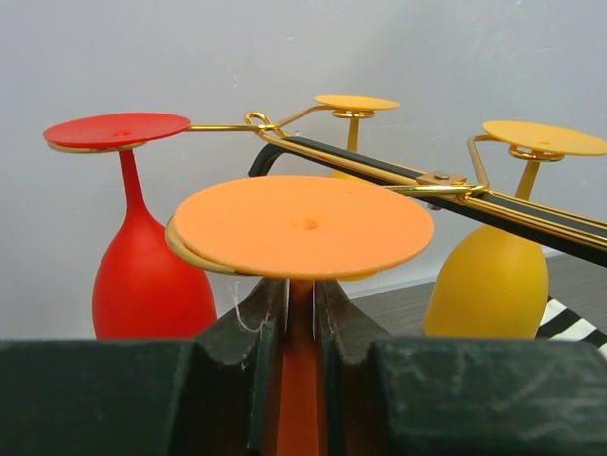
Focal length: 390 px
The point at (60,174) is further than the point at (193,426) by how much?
35.6 centimeters.
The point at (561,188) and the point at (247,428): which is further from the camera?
The point at (561,188).
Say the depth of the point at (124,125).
22.6 centimeters.
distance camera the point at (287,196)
13.7 centimeters.
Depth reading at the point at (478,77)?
50.5 centimeters.
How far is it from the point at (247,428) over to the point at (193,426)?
2.7 centimeters.
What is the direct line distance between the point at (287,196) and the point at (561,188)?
67.7 centimeters.
